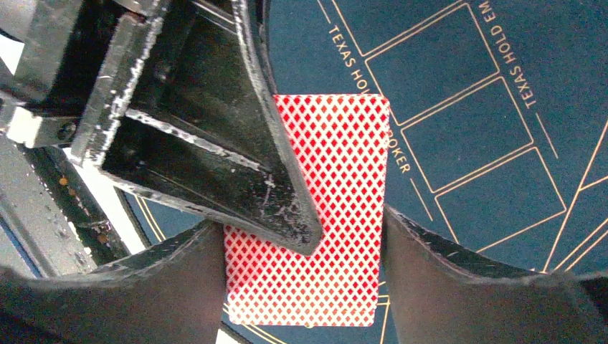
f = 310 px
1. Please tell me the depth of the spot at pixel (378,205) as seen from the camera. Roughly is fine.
Roughly 0.12 m.
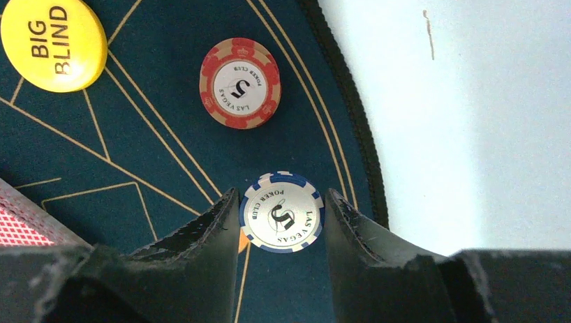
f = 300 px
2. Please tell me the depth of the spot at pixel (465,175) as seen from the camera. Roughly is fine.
Roughly 0.18 m.
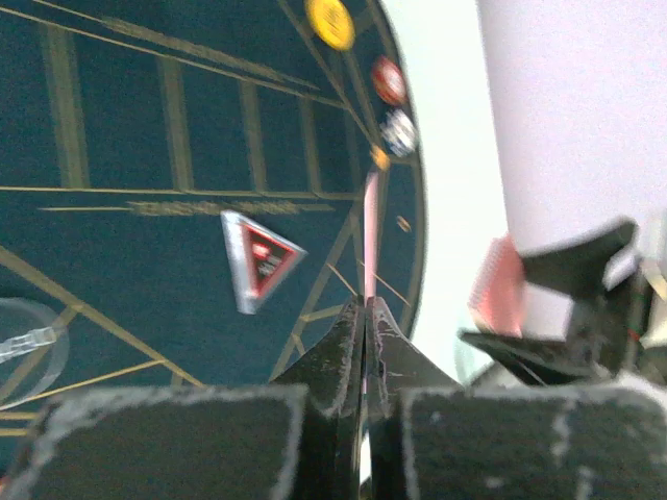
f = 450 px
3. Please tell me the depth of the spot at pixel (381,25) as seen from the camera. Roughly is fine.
Roughly 0.50 m.
